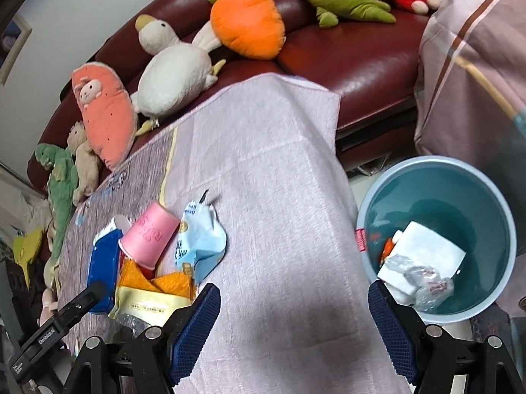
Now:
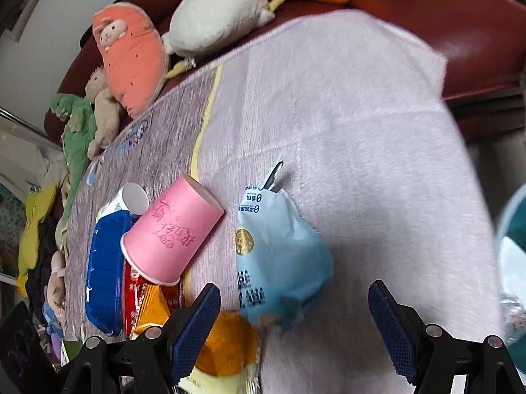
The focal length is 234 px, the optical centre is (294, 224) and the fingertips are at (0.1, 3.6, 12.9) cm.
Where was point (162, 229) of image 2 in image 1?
[144, 230]
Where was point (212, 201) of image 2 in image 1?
[173, 216]
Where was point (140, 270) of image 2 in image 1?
[131, 256]
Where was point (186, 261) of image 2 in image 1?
[159, 253]
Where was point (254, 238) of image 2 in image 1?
[188, 225]
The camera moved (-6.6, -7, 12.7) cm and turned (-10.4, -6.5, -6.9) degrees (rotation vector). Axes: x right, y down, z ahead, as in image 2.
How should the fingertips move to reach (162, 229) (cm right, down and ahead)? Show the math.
In image 1: (144, 230)
Lens distortion: noticeable, but triangulation still works here
Corrected for the turn = (144, 230) rotated by (10.4, 6.5, 6.9) degrees = (180, 172)
Disparity in y = 172 - 229 = -57 px
Pixels from centre = 172 - 224 = -52 px
Depth = (focal length * move down - pixels from centre * move ahead) / disparity = (234 * (-7) - (-52) * 12.7) / (-57) = (-1638 - (-660.4)) / (-57) = -977.6 / (-57) = 17.2 cm
Right of the camera ~ -10.9 cm
Down from the camera ~ 0.4 cm
From the fingertips = (right, down, depth) - fingertips = (-10.9, 0.4, 17.2) - (0.1, 3.6, 12.9) = (-11.0, -3.2, 4.3) cm
Between the fingers? no
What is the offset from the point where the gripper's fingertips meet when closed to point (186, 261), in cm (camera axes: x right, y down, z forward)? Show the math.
In image 1: (159, 253)
Lens distortion: noticeable, but triangulation still works here
Corrected for the turn = (159, 253) rotated by (10.4, 6.5, 6.9) degrees = (192, 196)
Disparity in y = 196 - 261 = -65 px
Pixels from centre = 196 - 224 = -28 px
Depth = (focal length * move down - pixels from centre * move ahead) / disparity = (234 * (-7) - (-28) * 12.7) / (-65) = (-1638 - (-355.6)) / (-65) = -1282.4 / (-65) = 19.7 cm
Right of the camera ~ -9.9 cm
Down from the camera ~ 3.4 cm
From the fingertips = (right, down, depth) - fingertips = (-9.9, 3.4, 19.7) - (0.1, 3.6, 12.9) = (-10.0, -0.2, 6.8) cm
Between the fingers? no
